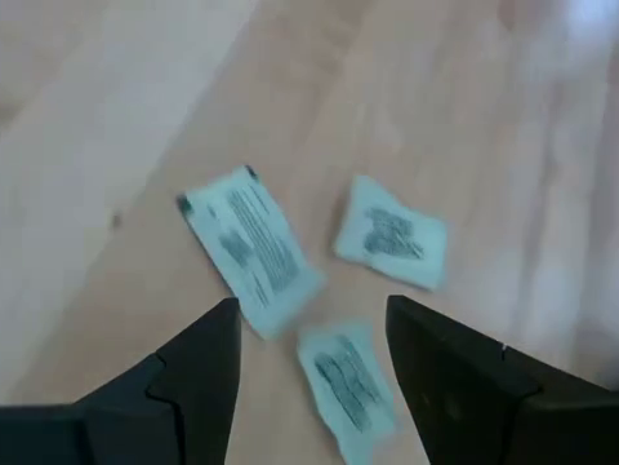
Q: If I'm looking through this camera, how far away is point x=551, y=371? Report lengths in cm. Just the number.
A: 6.8
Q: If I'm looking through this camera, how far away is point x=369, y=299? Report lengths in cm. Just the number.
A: 18.2
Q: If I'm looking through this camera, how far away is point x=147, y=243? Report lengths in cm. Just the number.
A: 14.3
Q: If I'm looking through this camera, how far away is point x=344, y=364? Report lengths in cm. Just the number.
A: 16.6
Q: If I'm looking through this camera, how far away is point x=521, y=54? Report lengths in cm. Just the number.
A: 26.8
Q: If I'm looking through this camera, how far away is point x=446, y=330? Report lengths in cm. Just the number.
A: 8.4
